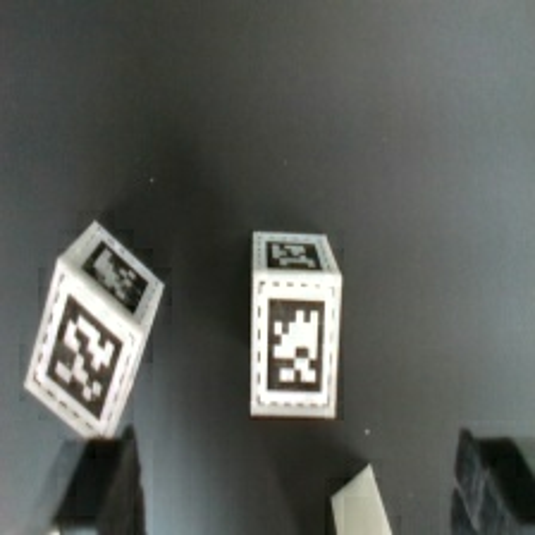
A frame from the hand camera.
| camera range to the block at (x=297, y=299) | 129 mm |
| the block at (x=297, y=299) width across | 30 mm |
